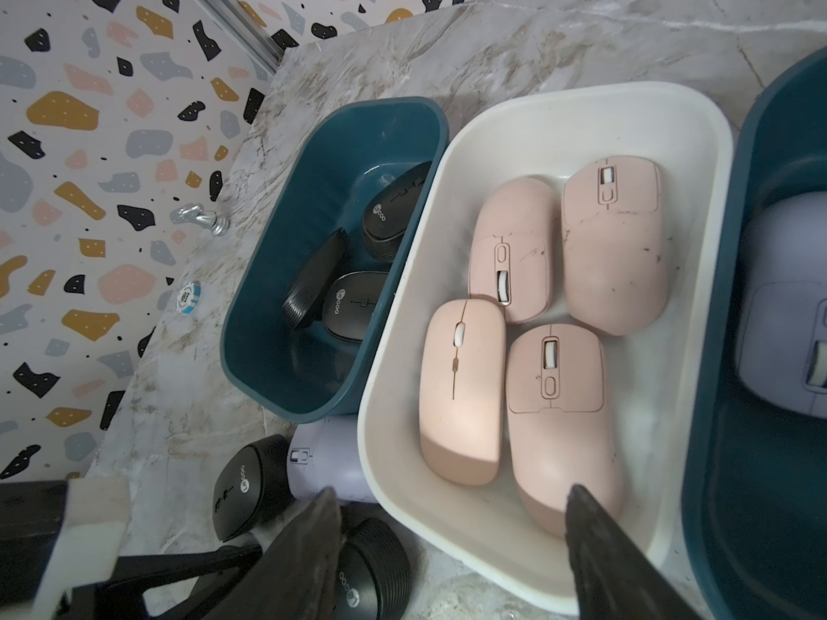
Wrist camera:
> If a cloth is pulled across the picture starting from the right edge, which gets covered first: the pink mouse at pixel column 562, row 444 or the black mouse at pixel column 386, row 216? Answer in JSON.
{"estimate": "the pink mouse"}
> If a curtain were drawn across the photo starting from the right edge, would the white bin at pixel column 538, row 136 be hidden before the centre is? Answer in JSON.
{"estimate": "yes"}
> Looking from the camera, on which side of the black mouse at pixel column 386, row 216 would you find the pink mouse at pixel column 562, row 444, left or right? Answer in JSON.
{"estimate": "right"}
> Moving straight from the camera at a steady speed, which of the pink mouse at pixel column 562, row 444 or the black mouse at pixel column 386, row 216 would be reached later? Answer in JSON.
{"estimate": "the black mouse"}
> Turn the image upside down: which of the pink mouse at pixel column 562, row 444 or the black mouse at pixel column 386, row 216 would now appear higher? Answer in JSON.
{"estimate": "the pink mouse"}
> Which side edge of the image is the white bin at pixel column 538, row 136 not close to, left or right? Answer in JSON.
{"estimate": "left"}
